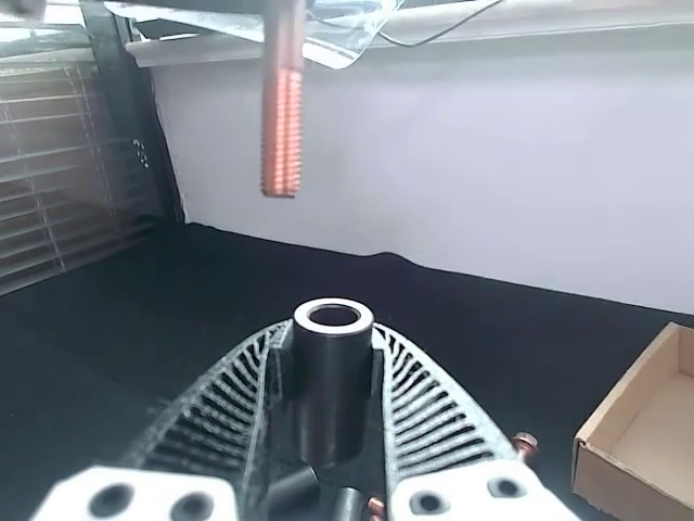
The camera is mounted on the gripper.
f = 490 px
the black sleeve located at (331, 373) observed depth - 12.0 cm
farther of the point at (129, 119) and the point at (438, 491) - The point at (129, 119)
measured depth of the point at (102, 504) - 7.2 cm
the point at (582, 494) camera range - 28.0 cm
closer to viewer the point at (211, 409) vs the point at (204, 137) - The point at (211, 409)
the point at (438, 491) ↔ the black sleeve located at (331, 373) distance - 4.9 cm
